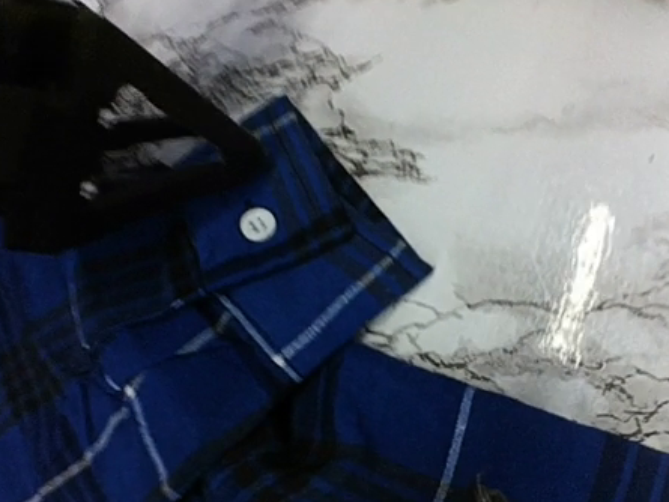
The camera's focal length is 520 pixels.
depth to the point at (311, 263) - 17.3 cm.
distance between the point at (311, 263) and the point at (448, 2) - 12.1 cm.
distance from camera to the point at (421, 365) - 16.2 cm.
estimated 3D distance, the point at (457, 426) to the point at (284, 396) - 5.4 cm.
measured distance the point at (421, 365) to the point at (615, 163) - 9.3 cm.
the point at (457, 426) observed depth - 14.2 cm.
